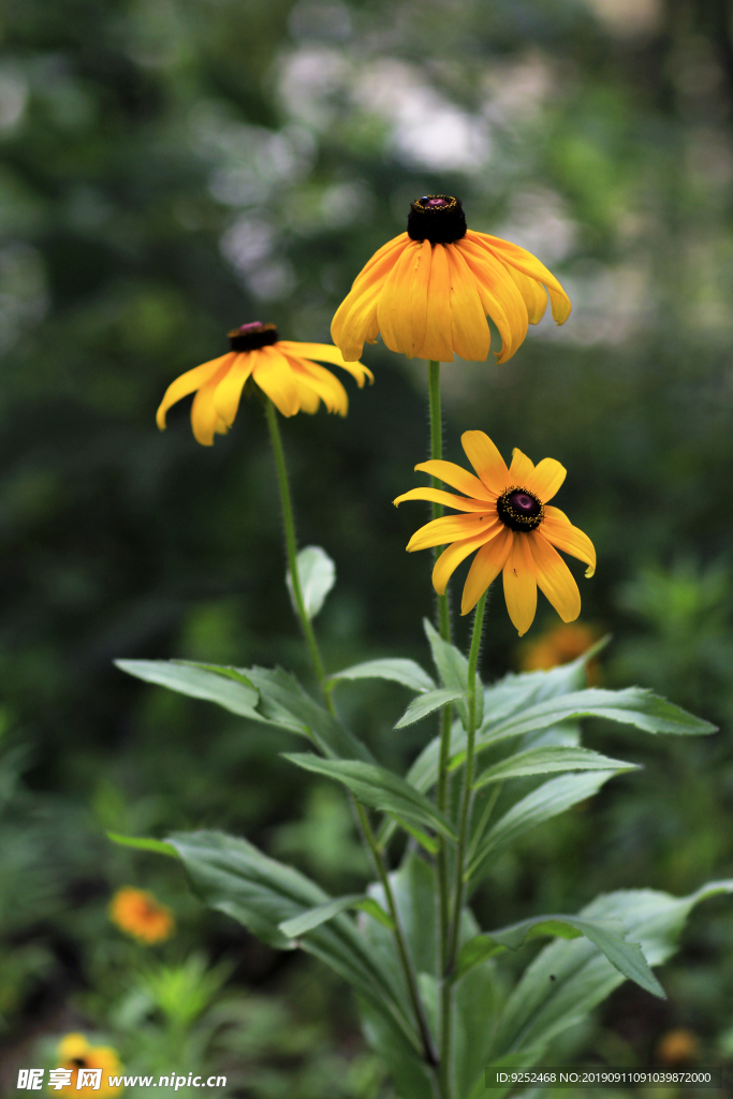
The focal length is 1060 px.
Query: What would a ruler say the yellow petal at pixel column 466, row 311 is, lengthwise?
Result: ~3.5 cm
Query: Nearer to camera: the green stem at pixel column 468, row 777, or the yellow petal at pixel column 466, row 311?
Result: the yellow petal
